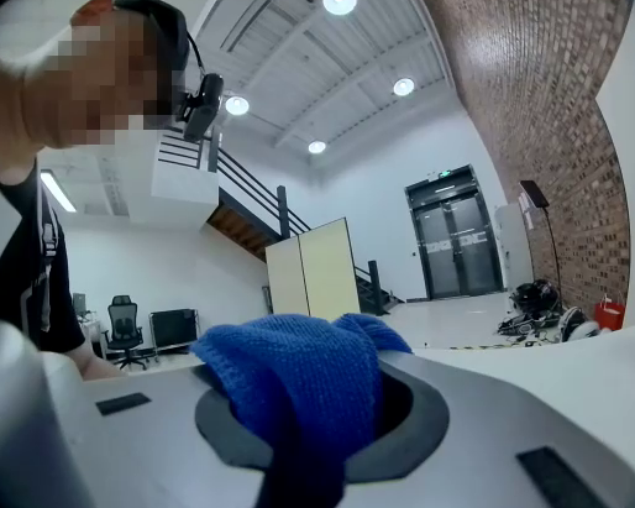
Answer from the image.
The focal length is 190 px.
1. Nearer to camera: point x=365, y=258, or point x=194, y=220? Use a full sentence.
In the comparison between point x=365, y=258 and point x=194, y=220, the closer to the camera is point x=194, y=220.
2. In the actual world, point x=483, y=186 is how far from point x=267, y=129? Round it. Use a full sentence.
The vector from point x=483, y=186 to point x=267, y=129 has a length of 658 cm.
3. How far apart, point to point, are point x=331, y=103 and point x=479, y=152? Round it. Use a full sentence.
From point x=331, y=103 to point x=479, y=152 it is 439 cm.
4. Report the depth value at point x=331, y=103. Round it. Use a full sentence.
Measured from the camera, point x=331, y=103 is 471 cm away.
